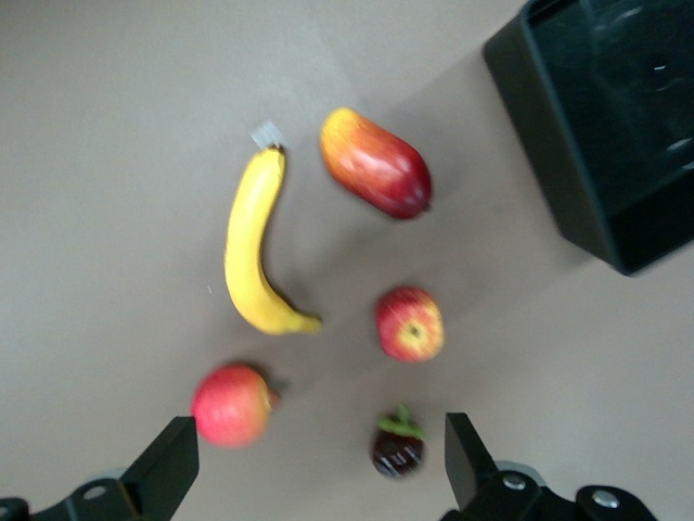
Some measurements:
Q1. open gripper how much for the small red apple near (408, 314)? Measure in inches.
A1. 2.4 in, roughly.

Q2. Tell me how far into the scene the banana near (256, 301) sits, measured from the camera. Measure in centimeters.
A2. It's about 40.2 cm away.

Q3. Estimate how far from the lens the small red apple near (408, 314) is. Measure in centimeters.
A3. 39.7 cm, roughly.

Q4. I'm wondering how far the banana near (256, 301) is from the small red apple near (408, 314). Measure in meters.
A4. approx 0.145 m

